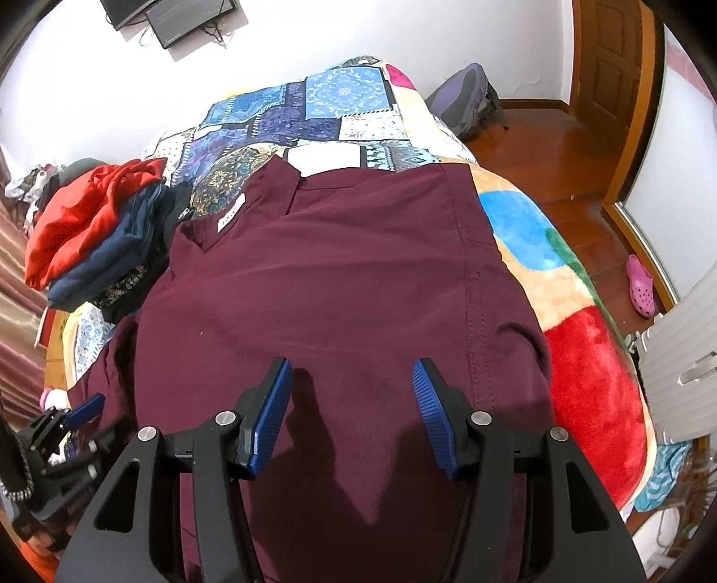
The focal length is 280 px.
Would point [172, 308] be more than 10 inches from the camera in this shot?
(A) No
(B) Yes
A
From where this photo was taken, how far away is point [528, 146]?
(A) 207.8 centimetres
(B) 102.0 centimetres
B
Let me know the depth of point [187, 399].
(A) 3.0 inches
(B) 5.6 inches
B
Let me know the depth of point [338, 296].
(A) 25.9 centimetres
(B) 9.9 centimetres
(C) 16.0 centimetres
C
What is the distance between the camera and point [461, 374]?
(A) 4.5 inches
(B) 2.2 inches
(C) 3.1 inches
A
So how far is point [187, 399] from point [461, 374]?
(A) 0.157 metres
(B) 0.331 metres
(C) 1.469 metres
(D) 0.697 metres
A
